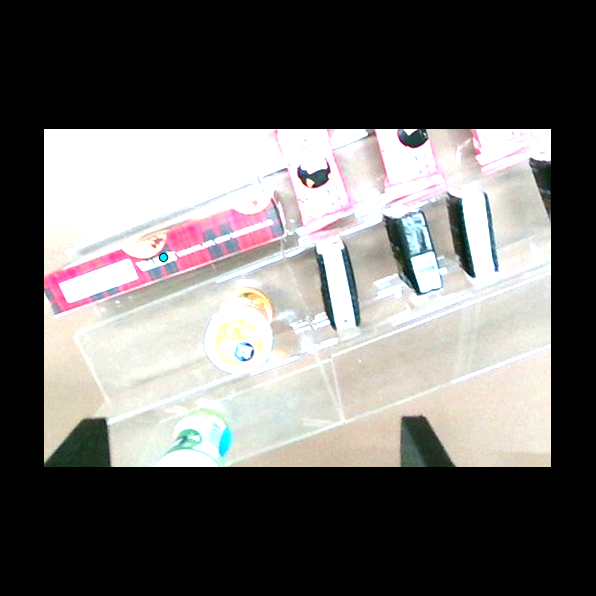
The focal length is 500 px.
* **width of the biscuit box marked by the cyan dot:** 4.2 cm
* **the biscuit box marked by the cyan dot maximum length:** 24.0 cm
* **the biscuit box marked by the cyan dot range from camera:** 46.6 cm
